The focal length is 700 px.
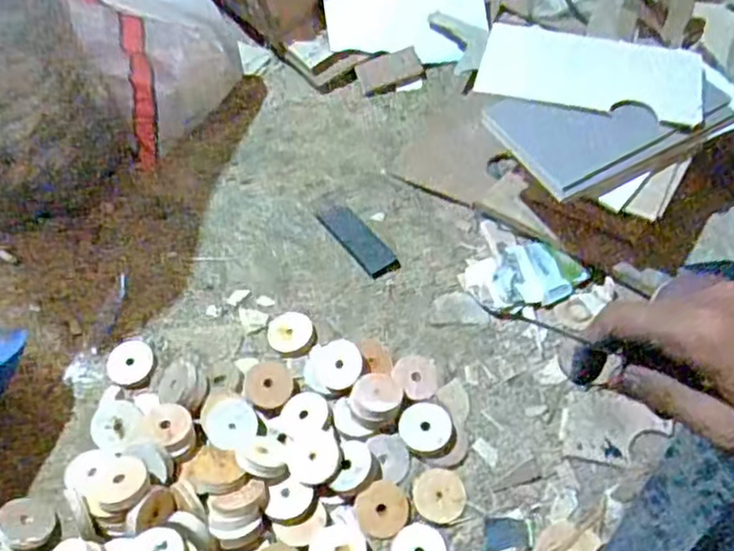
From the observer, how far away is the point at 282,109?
98.0 centimetres

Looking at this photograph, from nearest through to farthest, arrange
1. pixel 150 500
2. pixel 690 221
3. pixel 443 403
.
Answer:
pixel 150 500, pixel 443 403, pixel 690 221

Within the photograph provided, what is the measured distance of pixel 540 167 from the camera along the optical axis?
700 millimetres

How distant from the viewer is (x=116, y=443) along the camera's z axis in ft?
2.25

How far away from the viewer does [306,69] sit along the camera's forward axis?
3.214ft

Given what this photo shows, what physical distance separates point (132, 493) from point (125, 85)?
53.1 centimetres

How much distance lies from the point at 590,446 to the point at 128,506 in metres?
0.44

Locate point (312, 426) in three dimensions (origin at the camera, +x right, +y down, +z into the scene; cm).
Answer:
(-5.4, 15.0, 69.2)

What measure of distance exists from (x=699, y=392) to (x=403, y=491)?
16.16 inches

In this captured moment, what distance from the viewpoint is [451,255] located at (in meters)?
0.83

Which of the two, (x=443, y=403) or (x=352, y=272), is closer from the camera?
(x=443, y=403)

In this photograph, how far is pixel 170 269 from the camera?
0.85 metres

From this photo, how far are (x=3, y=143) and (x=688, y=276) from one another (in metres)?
0.77

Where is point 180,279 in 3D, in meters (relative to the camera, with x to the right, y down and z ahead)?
(-0.225, 0.005, 0.845)

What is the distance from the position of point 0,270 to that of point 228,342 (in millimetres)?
328

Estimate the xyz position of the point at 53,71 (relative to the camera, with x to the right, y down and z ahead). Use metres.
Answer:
(-0.339, -0.220, 0.753)

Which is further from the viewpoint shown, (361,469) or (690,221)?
(690,221)

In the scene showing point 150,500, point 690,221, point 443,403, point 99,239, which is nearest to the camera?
point 150,500

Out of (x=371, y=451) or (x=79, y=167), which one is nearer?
(x=371, y=451)

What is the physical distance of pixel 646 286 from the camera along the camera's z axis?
75.3cm

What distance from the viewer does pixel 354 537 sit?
638 mm

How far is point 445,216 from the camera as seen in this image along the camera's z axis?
2.841ft

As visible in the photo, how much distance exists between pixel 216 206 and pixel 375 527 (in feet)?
1.50
